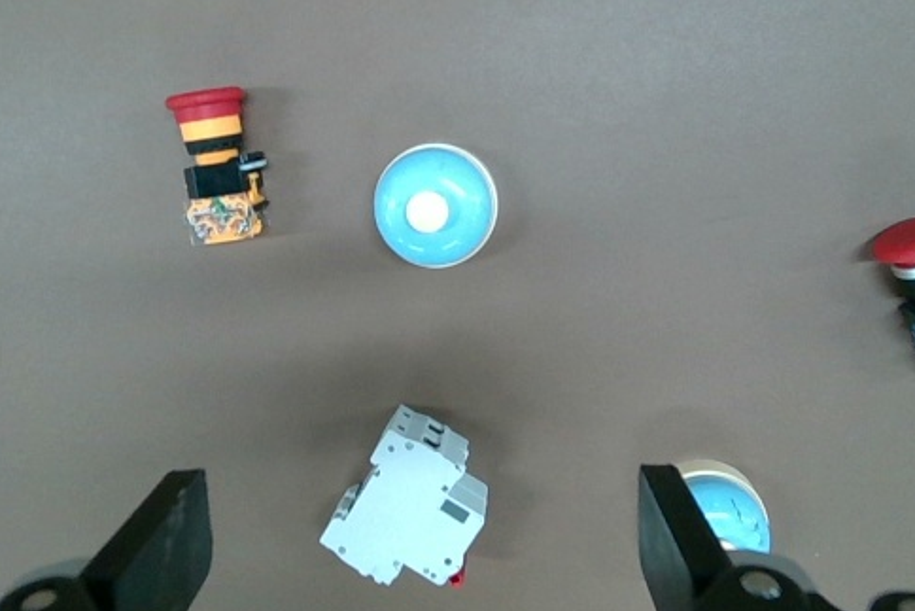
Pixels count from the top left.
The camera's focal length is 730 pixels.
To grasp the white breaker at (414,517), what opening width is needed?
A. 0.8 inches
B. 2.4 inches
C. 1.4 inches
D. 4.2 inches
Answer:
B
